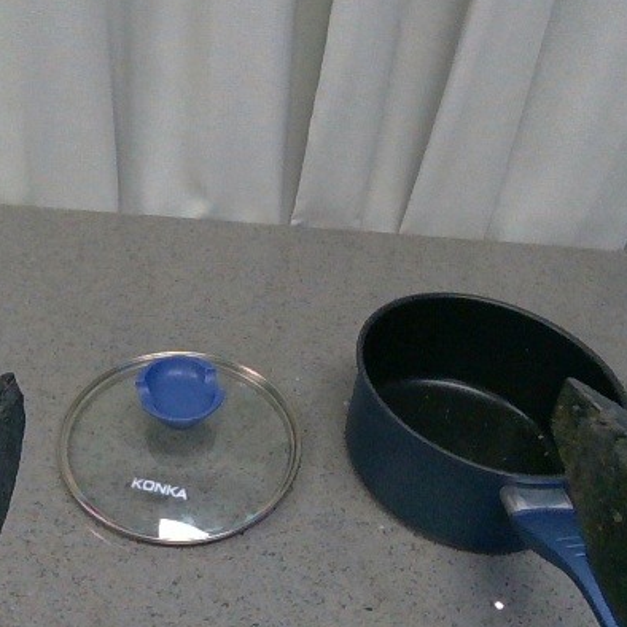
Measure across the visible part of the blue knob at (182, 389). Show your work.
True span ≈ 5.3 cm
Edge pixels: (142, 404), (216, 378)
Apparent span = √((216 - 142)² + (404 - 378)²) = 78 px
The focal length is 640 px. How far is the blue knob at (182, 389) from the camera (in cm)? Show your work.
Distance from the camera = focal length · true span / apparent span = 640 · 5.3 / 78 = 43.5 cm
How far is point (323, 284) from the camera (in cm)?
63.7
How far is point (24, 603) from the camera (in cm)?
34.8
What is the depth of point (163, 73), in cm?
64.8
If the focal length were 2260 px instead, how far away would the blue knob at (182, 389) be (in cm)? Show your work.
Distance from the camera = focal length · true span / apparent span = 2260 · 5.3 / 78 = 153.6 cm
